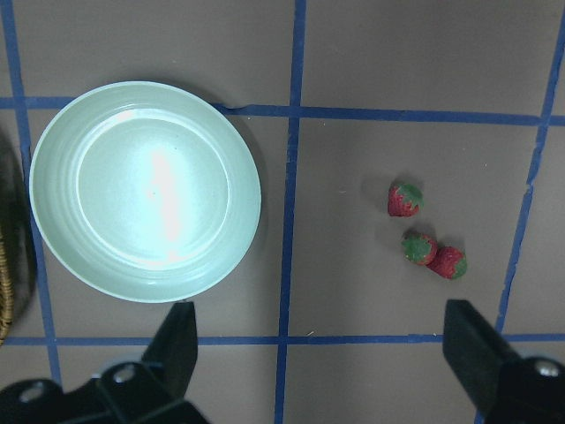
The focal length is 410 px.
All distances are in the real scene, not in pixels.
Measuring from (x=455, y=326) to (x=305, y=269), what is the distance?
284mm

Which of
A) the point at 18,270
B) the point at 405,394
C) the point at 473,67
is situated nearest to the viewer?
the point at 473,67

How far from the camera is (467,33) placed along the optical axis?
0.360 meters

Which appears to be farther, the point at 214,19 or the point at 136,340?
the point at 136,340

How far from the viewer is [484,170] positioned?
398 mm

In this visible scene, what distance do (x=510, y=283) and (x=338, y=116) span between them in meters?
0.259

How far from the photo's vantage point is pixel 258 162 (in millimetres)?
380

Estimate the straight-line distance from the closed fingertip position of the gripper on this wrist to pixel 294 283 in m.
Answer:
0.263

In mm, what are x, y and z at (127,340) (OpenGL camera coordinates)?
(-167, -134, -425)

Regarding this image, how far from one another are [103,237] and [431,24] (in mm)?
349

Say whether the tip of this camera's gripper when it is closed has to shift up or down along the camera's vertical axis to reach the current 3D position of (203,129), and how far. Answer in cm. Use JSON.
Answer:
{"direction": "up", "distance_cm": 10.9}

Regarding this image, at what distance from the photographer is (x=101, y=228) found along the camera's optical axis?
1.249 feet

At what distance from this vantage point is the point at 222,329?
0.429 meters

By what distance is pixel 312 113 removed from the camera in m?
0.371

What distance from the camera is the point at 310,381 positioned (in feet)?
1.494

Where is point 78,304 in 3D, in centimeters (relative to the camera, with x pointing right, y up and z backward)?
(-21.0, -9.3, -41.0)

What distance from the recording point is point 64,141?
13.72 inches

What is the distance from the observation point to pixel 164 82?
13.98 inches

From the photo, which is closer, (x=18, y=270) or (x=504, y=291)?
(x=18, y=270)

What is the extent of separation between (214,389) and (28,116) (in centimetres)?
32.6

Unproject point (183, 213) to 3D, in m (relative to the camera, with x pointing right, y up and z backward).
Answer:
(-0.099, -0.002, -0.384)

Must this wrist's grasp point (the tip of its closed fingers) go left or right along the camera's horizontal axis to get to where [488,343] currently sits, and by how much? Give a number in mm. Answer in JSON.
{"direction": "right", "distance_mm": 44}

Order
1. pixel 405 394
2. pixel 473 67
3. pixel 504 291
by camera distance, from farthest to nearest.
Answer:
pixel 405 394
pixel 504 291
pixel 473 67

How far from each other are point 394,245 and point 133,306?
0.269 meters

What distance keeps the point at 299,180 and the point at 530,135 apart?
22.3cm

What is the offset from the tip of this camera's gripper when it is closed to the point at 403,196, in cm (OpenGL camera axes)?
(9.2, 5.1, -21.4)

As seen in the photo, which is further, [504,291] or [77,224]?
[504,291]
